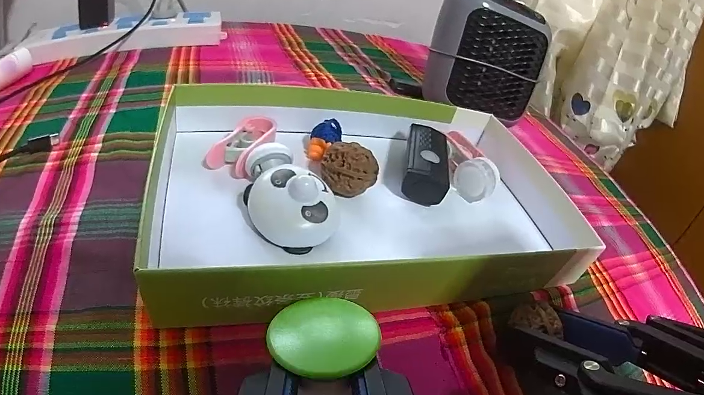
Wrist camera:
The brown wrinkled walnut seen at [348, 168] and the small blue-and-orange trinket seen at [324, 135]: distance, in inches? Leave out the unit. 1.6
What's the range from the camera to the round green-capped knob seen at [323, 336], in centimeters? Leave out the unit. 10.3
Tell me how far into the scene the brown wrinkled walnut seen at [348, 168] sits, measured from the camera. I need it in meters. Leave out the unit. 0.193
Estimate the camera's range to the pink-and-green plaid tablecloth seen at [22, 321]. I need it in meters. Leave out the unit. 0.117
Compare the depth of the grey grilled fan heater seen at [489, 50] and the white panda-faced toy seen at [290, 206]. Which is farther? grey grilled fan heater
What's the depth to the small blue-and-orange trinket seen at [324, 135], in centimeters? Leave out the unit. 21.9
